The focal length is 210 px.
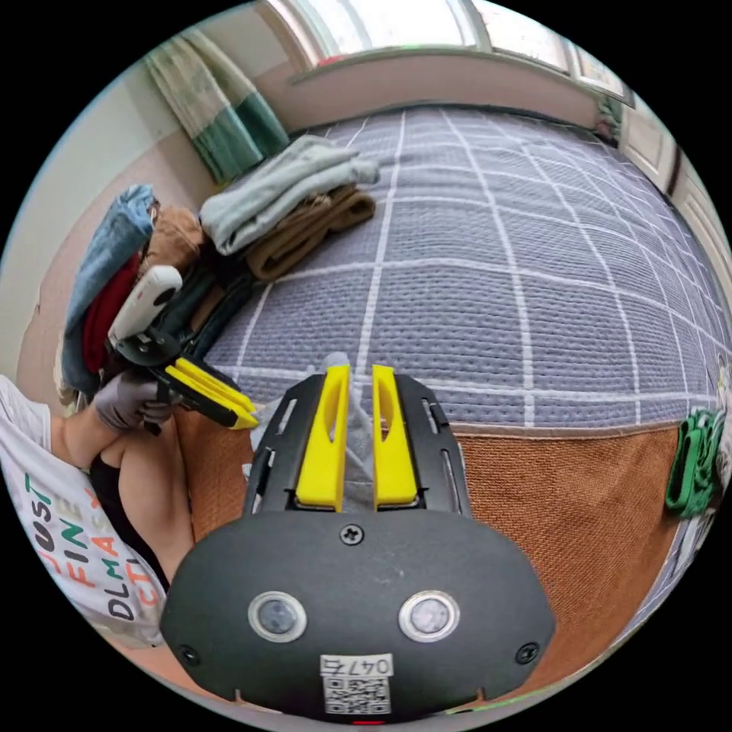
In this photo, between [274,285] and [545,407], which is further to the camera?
[274,285]

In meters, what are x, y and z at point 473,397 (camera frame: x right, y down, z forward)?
(0.123, 0.029, 0.233)

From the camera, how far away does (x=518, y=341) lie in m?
0.239

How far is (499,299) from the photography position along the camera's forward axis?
0.260m

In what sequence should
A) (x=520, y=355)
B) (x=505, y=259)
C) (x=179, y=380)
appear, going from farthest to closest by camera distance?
(x=505, y=259) → (x=520, y=355) → (x=179, y=380)

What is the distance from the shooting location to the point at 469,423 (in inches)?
8.88

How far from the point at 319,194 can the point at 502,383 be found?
0.413 meters

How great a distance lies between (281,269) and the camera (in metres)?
0.362

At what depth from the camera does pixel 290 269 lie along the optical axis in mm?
369

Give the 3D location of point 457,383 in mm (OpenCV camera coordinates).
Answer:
(106, 13, 243)

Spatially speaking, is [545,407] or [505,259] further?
[505,259]

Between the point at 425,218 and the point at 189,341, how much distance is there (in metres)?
0.516

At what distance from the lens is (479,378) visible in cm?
23.9

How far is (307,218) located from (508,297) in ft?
1.166

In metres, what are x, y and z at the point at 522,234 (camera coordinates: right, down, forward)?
(0.279, -0.250, 0.281)

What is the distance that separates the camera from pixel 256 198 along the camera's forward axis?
264 millimetres

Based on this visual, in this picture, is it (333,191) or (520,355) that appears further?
(333,191)

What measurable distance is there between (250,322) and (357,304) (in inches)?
8.02

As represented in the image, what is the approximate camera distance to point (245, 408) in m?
0.263

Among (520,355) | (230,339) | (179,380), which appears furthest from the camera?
(230,339)

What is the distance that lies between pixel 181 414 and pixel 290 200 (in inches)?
18.19

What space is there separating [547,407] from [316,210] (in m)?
0.460

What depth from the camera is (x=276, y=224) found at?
301 mm
